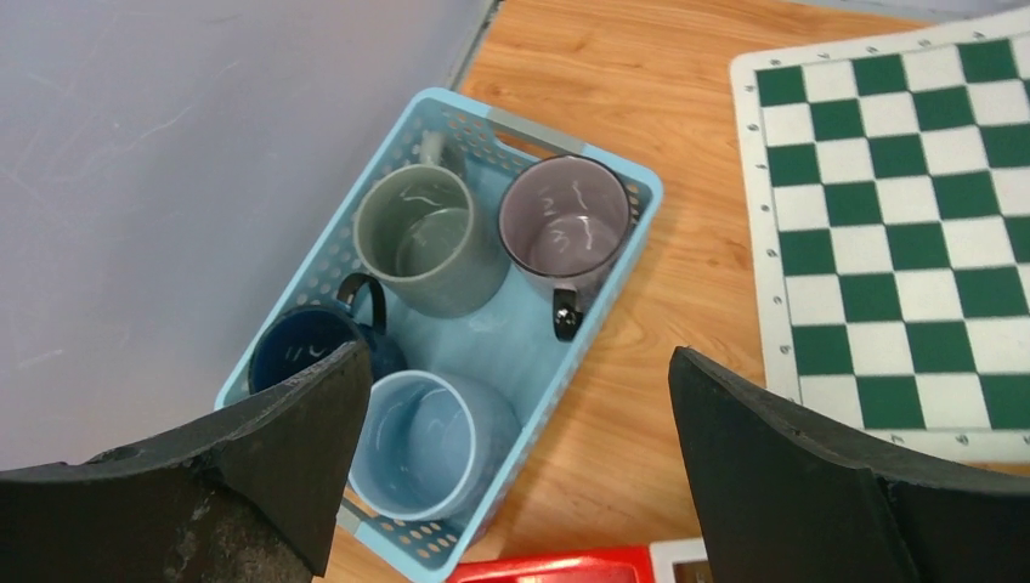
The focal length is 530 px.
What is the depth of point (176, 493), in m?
0.064
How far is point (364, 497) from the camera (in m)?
0.319
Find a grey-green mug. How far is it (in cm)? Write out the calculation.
Pixel: (426, 243)
Edge pixels: (382, 180), (497, 290)
Size in pixels = √((497 − 382)² + (290 − 180)²) = 159 px
True size ≈ 12.0 cm
Distance from the camera = focal length × true size / size in pixels = 530 × 12.0 / 159 = 40.0 cm
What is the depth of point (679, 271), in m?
0.409
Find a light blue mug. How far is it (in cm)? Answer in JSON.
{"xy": [441, 424], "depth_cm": 40.7}
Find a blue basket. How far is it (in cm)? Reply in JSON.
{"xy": [494, 345], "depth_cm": 42.0}
